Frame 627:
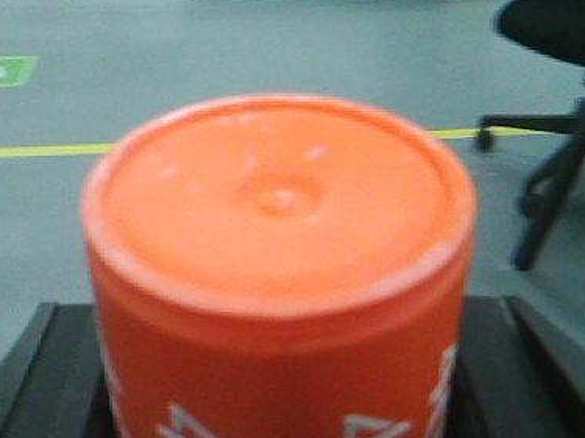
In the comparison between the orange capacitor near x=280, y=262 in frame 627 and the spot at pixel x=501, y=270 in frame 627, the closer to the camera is the orange capacitor near x=280, y=262 in frame 627.
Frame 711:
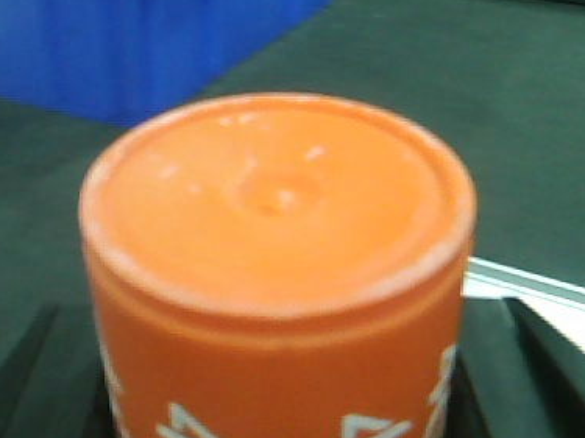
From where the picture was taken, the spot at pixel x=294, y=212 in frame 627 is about 8.4 centimetres away.
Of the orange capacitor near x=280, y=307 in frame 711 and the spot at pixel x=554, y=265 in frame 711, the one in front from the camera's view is the orange capacitor near x=280, y=307 in frame 711.
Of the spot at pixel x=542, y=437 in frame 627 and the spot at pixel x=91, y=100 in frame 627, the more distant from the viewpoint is the spot at pixel x=91, y=100 in frame 627.
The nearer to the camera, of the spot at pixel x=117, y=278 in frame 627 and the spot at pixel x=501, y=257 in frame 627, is the spot at pixel x=117, y=278 in frame 627.
